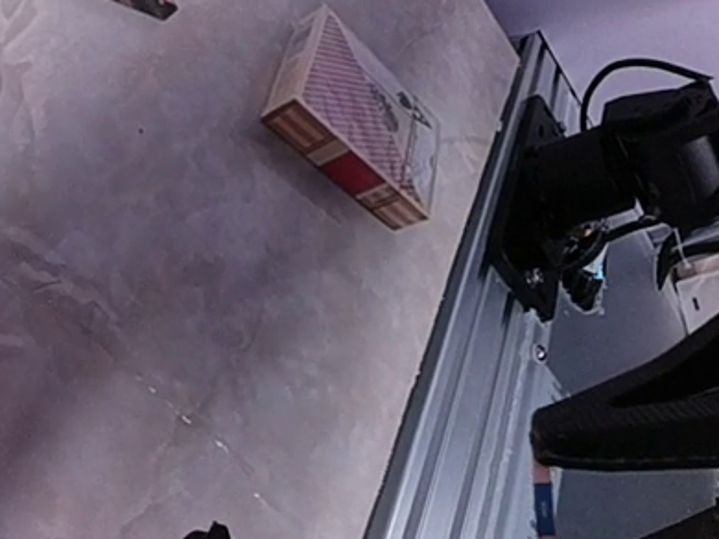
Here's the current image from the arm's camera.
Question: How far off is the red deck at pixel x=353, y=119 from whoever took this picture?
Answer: Approximately 0.273 m

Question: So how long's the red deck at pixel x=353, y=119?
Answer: Approximately 0.095 m

